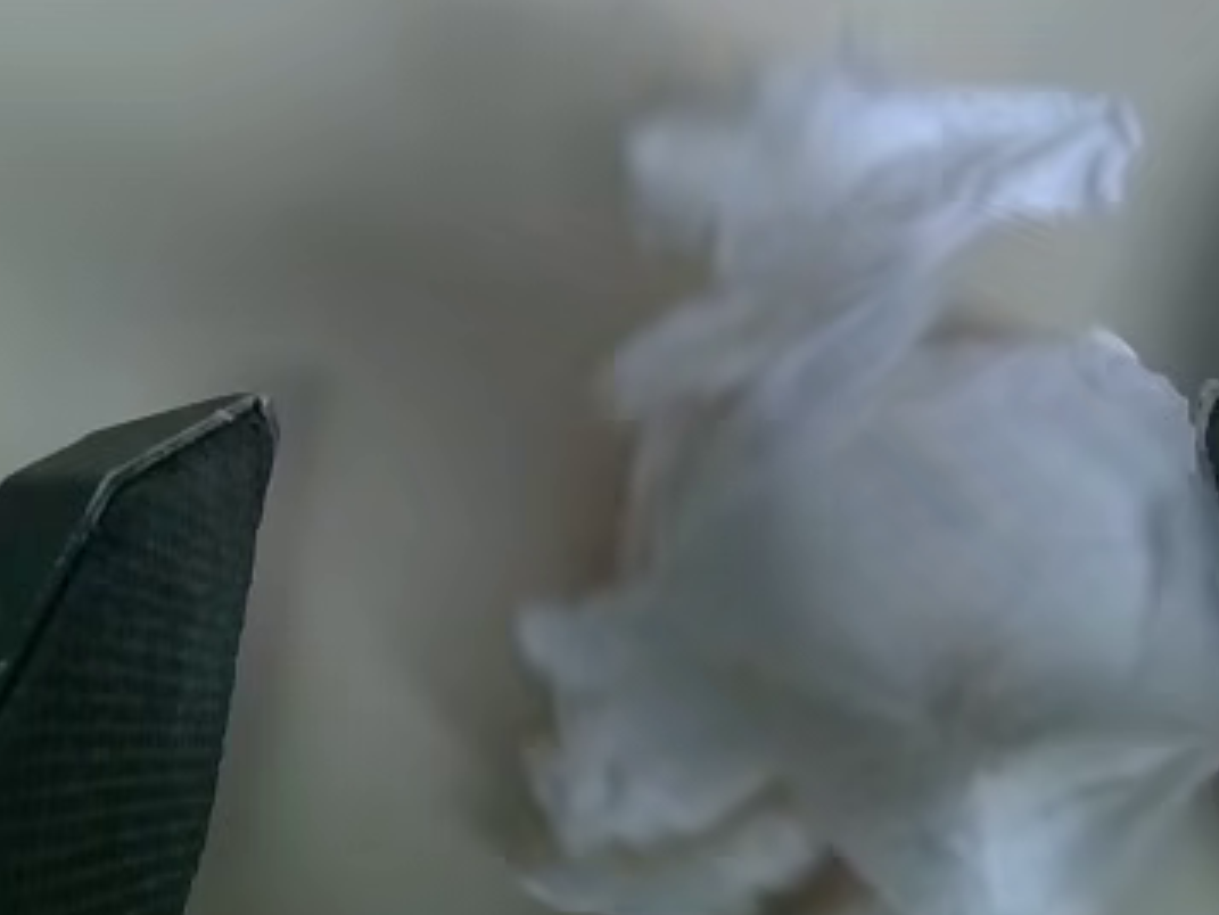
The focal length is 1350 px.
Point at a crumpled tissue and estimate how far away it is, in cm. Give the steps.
Position in the image: (889, 640)
Edge pixels: (518, 627), (1210, 481)
Span in pixels = √((1210 - 518)² + (627 - 481)²) = 707 px
Actual span ≈ 5.4 cm
Depth = focal length · actual span / span in pixels = 1350 · 5.4 / 707 = 10.3 cm
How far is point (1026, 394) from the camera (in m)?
0.100
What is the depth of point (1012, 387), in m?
0.100
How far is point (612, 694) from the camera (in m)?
0.102
